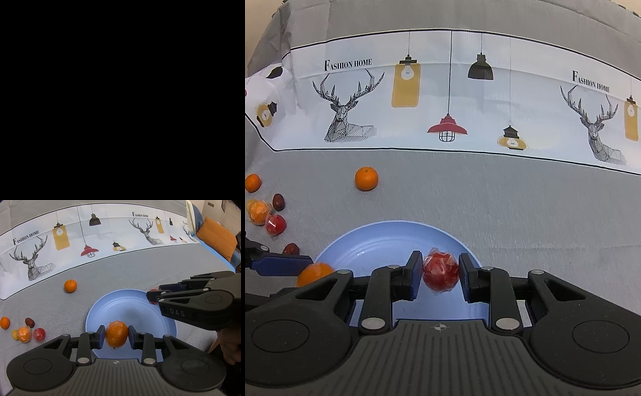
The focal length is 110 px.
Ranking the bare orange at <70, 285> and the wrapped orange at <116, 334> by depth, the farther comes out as the bare orange.
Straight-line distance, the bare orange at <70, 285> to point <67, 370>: 11.1 inches.
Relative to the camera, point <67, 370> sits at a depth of 1.9 inches.
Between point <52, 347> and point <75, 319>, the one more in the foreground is point <52, 347>.
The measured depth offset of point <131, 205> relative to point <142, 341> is 14.2 inches.
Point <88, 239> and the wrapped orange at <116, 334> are 17.9 inches apart.
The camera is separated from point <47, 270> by 14.2 inches.
